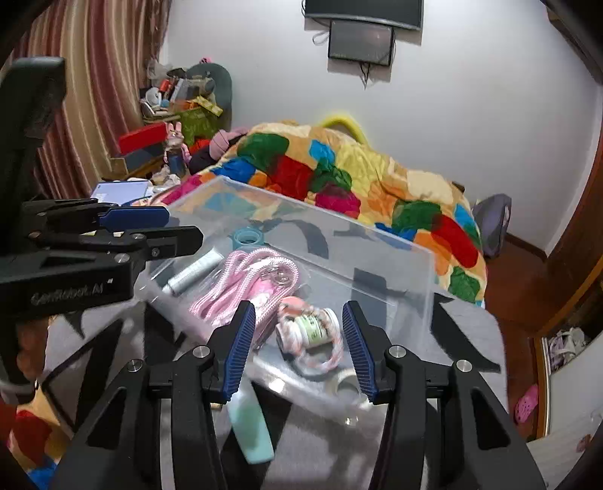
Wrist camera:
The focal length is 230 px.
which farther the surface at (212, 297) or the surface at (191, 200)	The surface at (191, 200).
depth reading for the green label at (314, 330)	0.177 m.
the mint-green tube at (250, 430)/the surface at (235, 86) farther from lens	The surface at (235, 86).
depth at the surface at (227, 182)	0.262 m.
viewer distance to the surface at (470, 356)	0.179 m.
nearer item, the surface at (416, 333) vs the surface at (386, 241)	The surface at (416, 333).
